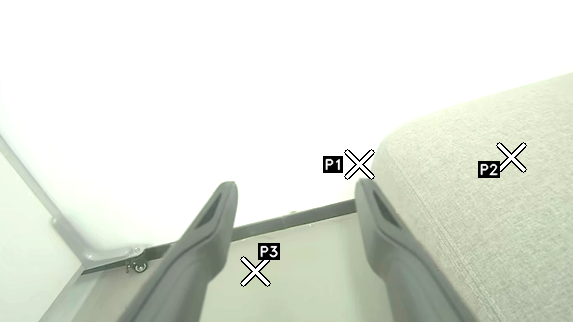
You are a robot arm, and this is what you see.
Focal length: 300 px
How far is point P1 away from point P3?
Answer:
16.2 inches.
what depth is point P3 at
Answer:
31.1 inches.
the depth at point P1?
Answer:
32.4 inches.
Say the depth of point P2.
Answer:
12.3 inches.
